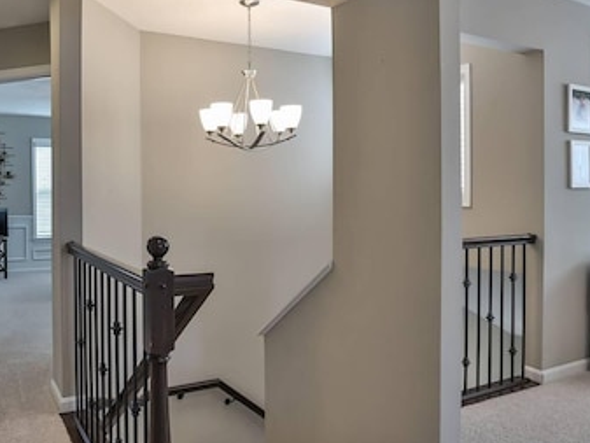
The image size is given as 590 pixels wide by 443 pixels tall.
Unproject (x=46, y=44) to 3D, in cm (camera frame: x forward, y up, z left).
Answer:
(340, 125, 176)

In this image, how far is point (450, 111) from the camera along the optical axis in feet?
6.87

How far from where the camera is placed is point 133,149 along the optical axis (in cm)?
386

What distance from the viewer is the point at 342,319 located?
2.66 metres

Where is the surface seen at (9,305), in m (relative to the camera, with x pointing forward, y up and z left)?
(5.46, -0.96, 3.25)

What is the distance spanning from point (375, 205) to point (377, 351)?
0.66m

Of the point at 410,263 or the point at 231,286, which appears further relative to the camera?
the point at 231,286

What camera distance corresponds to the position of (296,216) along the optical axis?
500 cm

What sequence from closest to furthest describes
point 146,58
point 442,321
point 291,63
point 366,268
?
point 442,321 < point 366,268 < point 146,58 < point 291,63

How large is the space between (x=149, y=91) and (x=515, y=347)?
3261 mm

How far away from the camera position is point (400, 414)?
2306 mm

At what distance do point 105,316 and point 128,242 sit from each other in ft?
5.36

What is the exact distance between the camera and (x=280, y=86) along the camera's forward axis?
488cm

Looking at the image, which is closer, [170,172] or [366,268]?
[366,268]

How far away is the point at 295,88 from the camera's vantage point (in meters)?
4.98

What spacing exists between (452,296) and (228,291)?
107 inches

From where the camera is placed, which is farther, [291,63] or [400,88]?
[291,63]

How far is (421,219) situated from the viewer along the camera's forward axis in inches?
85.3

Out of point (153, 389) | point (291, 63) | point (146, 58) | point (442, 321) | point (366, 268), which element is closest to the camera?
point (153, 389)

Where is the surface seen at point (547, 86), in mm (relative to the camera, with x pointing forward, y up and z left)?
(3463, 841, -1533)

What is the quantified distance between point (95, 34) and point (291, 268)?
2.73 m

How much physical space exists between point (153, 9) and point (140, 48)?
20.3 inches

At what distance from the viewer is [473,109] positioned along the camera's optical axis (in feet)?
12.6
